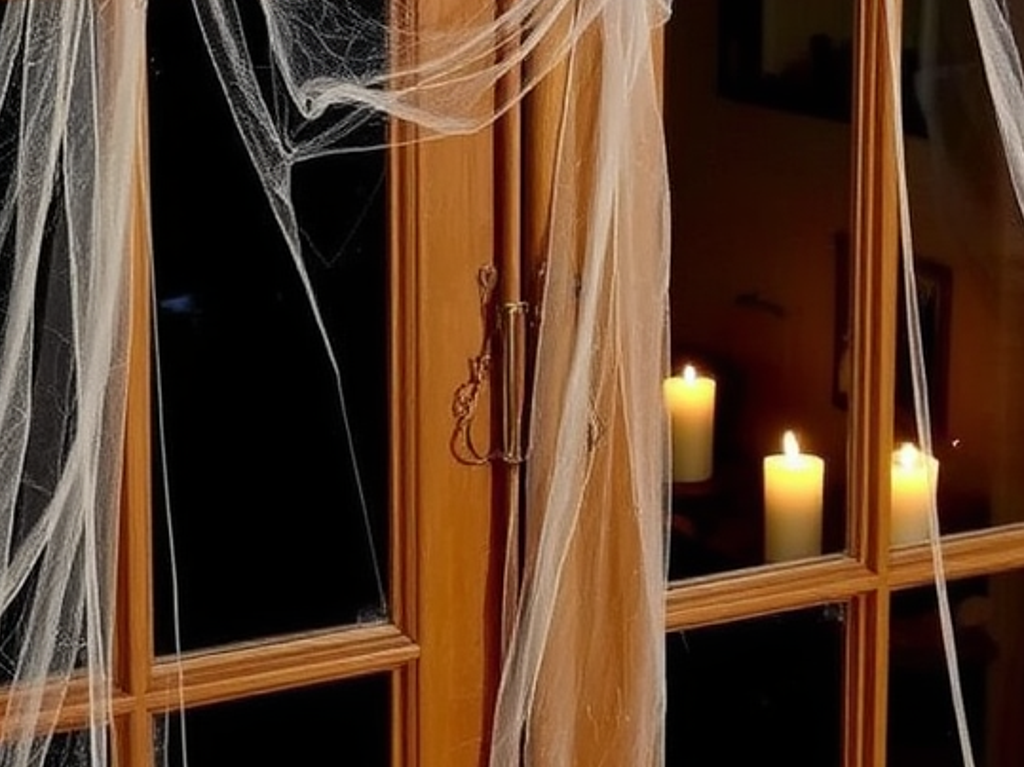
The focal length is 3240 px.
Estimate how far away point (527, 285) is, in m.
2.59
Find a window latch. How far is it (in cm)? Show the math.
Pixel: (494, 382)
Edges: (487, 464), (494, 270)
Apparent span = sqrt((494 - 487)^2 + (464 - 270)^2) = 194 px
True span ≈ 15.6 cm
Depth = focal length * true span / apparent span = 3240 * 15.6 / 194 = 260.5 cm
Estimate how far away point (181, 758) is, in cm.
249.9
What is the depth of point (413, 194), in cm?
253.8
